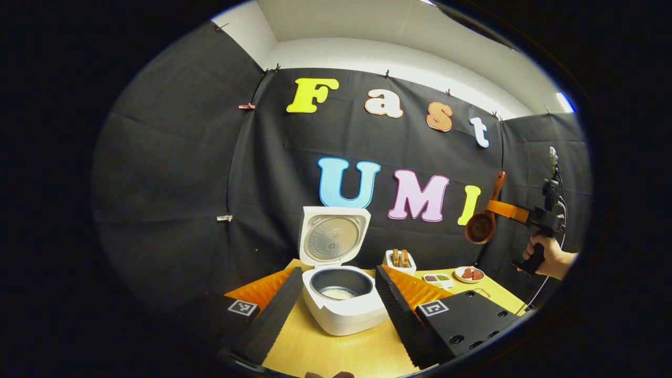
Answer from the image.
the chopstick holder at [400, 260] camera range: 25.2in
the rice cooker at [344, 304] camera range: 12.7in
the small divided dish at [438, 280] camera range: 25.5in
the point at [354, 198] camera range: 35.6in
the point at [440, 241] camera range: 35.2in
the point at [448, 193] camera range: 34.9in
